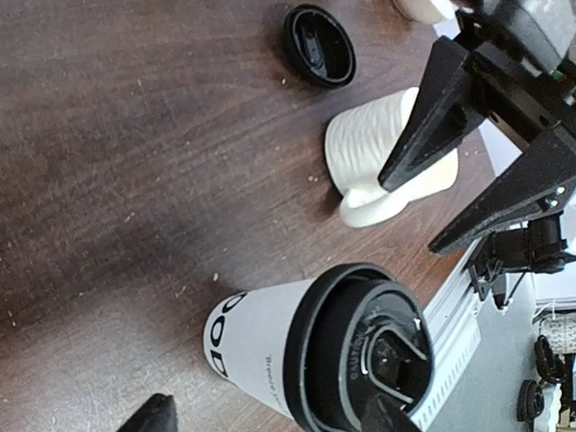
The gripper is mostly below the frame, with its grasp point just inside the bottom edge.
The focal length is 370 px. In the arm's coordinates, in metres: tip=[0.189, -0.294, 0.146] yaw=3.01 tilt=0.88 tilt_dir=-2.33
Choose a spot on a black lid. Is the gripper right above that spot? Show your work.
Black lid: at (319, 49)
Spot straight below the gripper: (139, 357)
Gap right in the picture ≈ 0.142 m
Gap up in the picture ≈ 0.279 m
Picture right, in the arm's axes = (cos(yaw), sin(yaw)) = (cos(3.01), sin(3.01)) = (-0.991, 0.131)
Picture up, in the arm's axes = (-sin(yaw), cos(yaw)) = (-0.131, -0.991)
Move = gap right × picture right + gap up × picture up = 0.142 × (-0.991, 0.131) + 0.279 × (-0.131, -0.991) = (-0.177, -0.258) m
Target = tip + move = (0.189, -0.294) + (-0.177, -0.258) = (0.012, -0.552) m
Distance to move = √((-0.177)² + (-0.258)²) = 0.313 m
Lined up (within 0.02 m)? 0.313 ≥ 0.02, so no
